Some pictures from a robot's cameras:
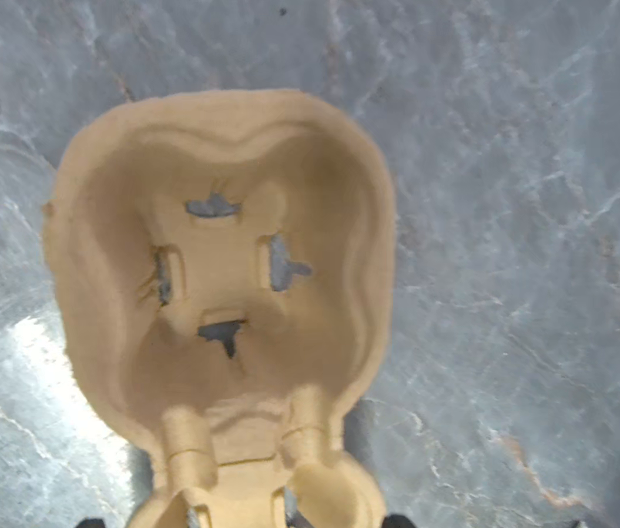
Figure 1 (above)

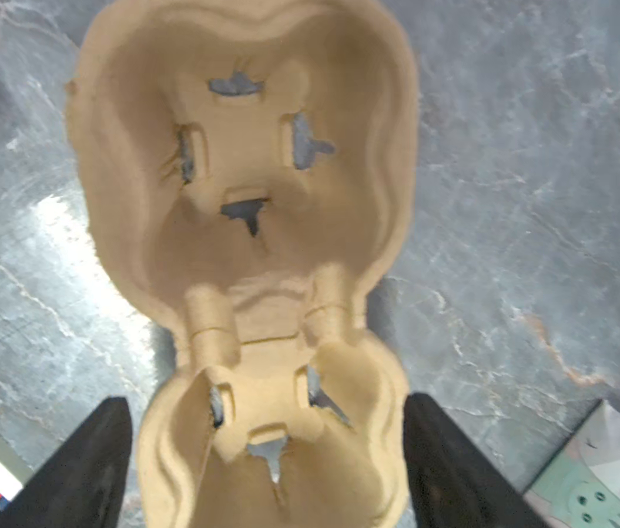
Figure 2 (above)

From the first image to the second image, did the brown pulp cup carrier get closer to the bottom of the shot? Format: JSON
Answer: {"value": "no"}
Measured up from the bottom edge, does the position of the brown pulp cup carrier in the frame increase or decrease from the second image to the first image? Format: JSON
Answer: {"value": "decrease"}
